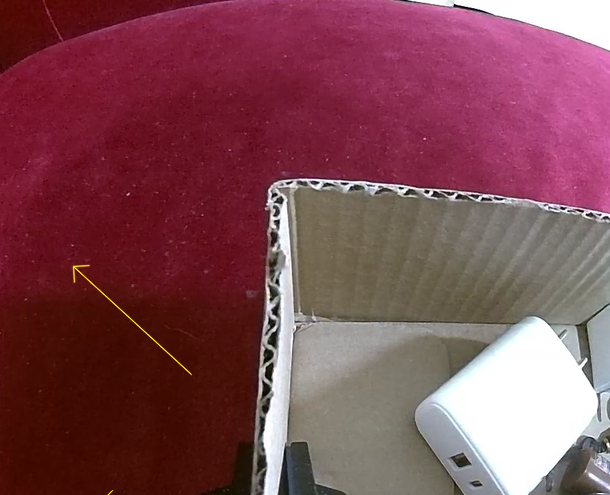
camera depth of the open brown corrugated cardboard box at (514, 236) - 0.104 meters
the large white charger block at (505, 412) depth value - 0.102 meters
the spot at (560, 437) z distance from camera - 0.099 meters
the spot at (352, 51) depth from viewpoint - 0.251 meters
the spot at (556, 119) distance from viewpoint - 0.220 meters
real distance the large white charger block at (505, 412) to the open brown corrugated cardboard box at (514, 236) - 0.049 meters
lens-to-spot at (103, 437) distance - 0.122 meters
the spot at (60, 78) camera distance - 0.264 meters
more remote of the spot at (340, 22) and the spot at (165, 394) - the spot at (340, 22)
